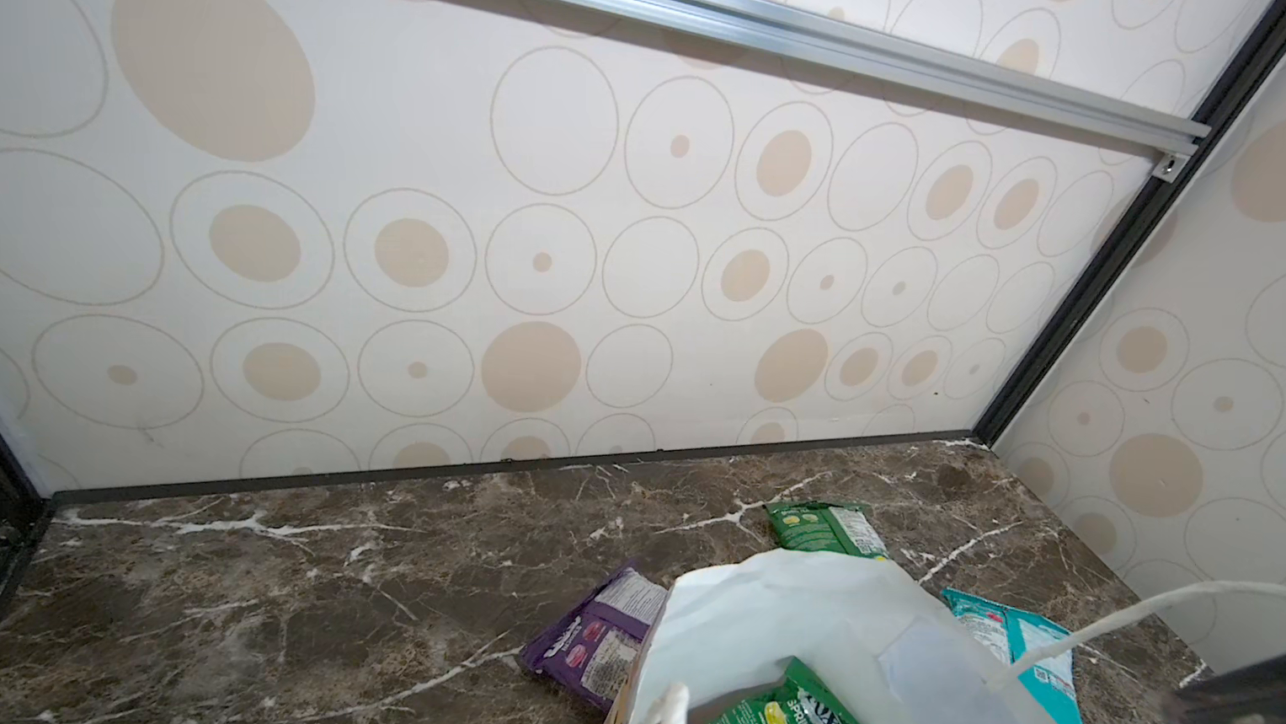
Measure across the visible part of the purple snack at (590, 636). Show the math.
Real span: about 12.0 cm
Edge pixels: (562, 687), (629, 567)
Span in the image = sqrt((629 - 562)^2 + (687 - 567)^2) = 137 px
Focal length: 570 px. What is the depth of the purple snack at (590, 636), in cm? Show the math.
Depth = focal length * real span / span in the image = 570 * 12.0 / 137 = 49.9 cm
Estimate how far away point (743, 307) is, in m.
0.646
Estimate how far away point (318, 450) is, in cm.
56.5
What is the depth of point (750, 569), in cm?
24.8
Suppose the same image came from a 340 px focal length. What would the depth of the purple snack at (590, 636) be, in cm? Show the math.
Depth = focal length * real span / span in the image = 340 * 12.0 / 137 = 29.8 cm
